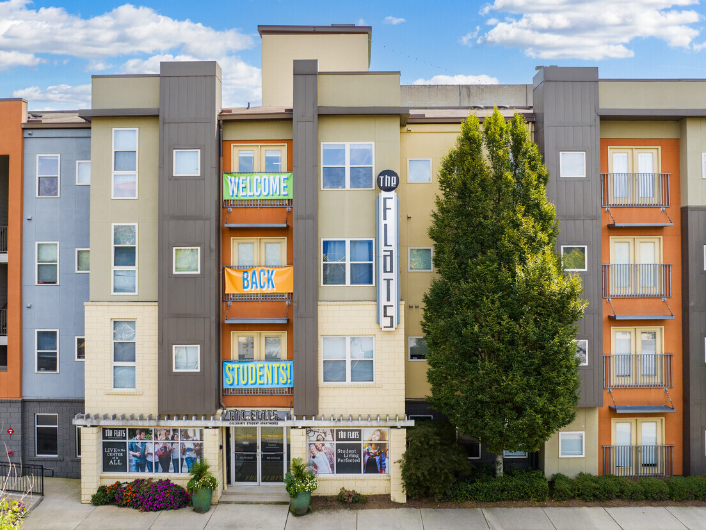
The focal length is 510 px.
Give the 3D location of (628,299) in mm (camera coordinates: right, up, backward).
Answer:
(9130, -1146, -17193)

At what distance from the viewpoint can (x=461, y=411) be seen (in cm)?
1522

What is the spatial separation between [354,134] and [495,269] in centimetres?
611

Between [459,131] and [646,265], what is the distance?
7628mm

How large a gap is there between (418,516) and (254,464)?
5558 mm

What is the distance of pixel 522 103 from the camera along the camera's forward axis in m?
30.7

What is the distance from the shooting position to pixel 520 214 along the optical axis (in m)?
15.0

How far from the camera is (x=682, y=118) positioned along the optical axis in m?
17.2

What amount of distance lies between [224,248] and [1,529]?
10485mm

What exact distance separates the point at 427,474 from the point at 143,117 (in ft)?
46.5

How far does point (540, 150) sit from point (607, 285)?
4.96 meters

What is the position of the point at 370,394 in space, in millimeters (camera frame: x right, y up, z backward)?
(540, -4062, -16151)

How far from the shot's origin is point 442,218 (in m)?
15.9

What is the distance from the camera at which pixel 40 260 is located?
1788 cm

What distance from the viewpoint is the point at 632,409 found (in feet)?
55.2

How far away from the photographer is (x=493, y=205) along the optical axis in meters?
15.3

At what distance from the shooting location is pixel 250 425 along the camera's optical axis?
1601 cm

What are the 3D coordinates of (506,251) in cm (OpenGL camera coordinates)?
(446, 39, -1499)
